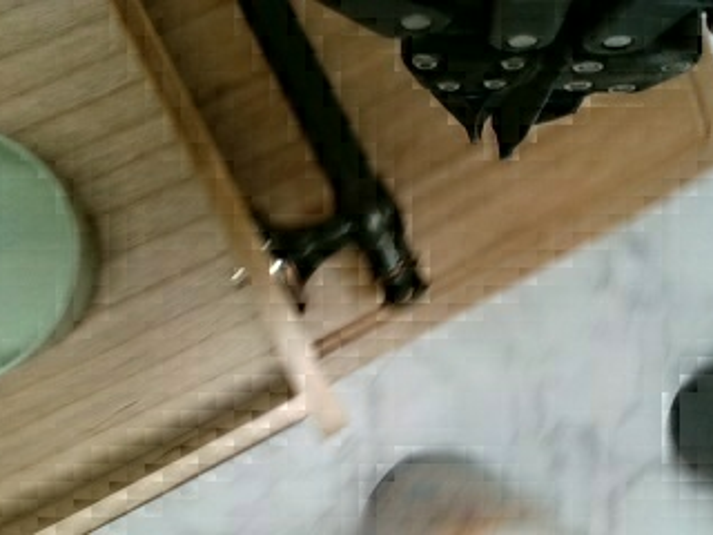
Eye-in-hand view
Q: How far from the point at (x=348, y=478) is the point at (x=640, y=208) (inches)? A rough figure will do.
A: Best guess: 9 in.
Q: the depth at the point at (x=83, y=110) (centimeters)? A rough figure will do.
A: 36 cm.
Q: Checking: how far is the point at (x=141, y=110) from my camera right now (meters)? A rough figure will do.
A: About 0.37 m.
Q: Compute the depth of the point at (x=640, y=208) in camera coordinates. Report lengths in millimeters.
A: Depth: 401 mm.
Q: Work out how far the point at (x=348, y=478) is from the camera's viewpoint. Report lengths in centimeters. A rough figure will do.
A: The camera is 38 cm from the point at (x=348, y=478).
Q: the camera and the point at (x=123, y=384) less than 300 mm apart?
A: Nope
